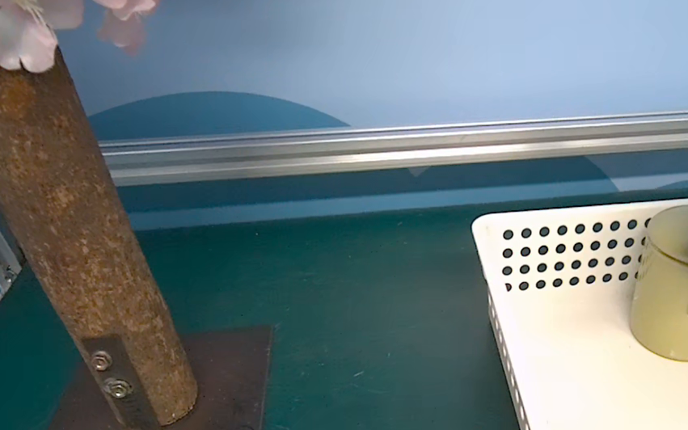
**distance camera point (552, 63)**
About 54.8 cm.

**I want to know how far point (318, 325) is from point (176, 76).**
About 27.0 cm.

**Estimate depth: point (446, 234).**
About 52.9 cm.

